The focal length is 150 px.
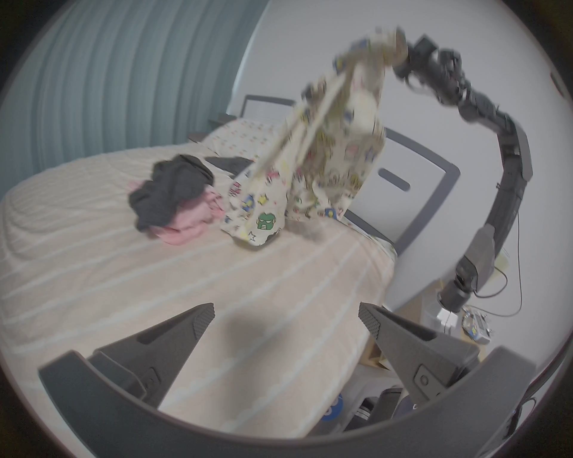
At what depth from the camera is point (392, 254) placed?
572 millimetres

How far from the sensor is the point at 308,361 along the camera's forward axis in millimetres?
216

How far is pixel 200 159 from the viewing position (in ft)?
2.42

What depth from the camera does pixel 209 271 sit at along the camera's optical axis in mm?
297

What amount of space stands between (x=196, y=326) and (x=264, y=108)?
1256 mm

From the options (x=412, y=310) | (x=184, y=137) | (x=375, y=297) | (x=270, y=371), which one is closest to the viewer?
(x=270, y=371)

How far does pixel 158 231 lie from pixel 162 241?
0.083 feet

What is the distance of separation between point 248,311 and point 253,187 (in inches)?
9.49

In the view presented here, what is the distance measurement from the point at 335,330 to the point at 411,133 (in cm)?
75.2

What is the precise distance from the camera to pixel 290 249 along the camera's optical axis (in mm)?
431

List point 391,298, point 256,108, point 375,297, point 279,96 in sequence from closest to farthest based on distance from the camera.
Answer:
point 375,297
point 391,298
point 279,96
point 256,108

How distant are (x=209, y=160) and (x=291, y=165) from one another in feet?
2.21

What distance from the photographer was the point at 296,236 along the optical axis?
1.616ft

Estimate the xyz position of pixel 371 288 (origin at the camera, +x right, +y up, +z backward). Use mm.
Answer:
(258, -179, -410)

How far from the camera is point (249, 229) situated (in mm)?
340

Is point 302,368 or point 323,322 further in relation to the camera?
point 323,322

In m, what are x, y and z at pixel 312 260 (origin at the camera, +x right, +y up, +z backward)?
(0.077, -0.090, -0.423)

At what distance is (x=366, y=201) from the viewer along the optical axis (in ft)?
2.21

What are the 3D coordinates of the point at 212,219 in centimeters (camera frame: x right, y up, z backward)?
(-21.4, 2.6, -42.5)

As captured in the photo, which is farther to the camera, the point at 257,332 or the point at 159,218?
the point at 159,218

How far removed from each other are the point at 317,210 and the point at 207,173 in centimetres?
36.9

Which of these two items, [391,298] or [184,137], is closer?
[391,298]

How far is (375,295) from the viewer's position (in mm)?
393
